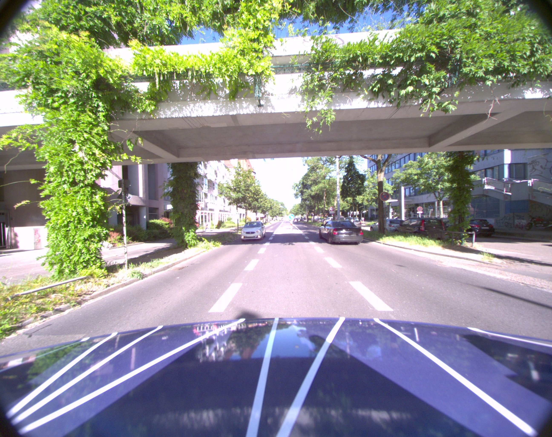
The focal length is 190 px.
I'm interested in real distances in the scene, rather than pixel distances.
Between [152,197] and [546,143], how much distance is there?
27.8m

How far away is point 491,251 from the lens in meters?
9.38

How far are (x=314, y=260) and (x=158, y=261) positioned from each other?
6591 mm

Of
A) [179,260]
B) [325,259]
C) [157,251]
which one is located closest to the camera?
[325,259]

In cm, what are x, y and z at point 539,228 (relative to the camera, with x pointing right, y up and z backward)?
(2013, -63, -1486)

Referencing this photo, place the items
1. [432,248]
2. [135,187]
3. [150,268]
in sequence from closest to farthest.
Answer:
[150,268] → [432,248] → [135,187]

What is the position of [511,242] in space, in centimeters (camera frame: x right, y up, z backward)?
(1578, -145, -1305)

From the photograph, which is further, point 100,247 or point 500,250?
point 500,250

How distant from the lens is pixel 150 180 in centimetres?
2070

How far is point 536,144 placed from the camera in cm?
838

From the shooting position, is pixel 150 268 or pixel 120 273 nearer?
pixel 120 273

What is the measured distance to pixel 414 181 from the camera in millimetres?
25385

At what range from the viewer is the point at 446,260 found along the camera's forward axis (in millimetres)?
7766

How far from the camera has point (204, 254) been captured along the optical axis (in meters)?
10.2

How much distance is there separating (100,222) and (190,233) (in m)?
5.01

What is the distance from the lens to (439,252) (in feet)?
29.6

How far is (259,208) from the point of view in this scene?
33.9 meters

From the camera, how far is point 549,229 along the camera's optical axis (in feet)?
47.7

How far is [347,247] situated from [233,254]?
6.36 m

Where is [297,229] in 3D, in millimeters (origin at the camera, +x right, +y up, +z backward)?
(2899, -1191, -27619)

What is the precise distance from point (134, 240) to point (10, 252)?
5307mm

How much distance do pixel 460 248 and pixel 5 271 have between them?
727 inches

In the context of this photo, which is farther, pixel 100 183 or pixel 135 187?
pixel 135 187
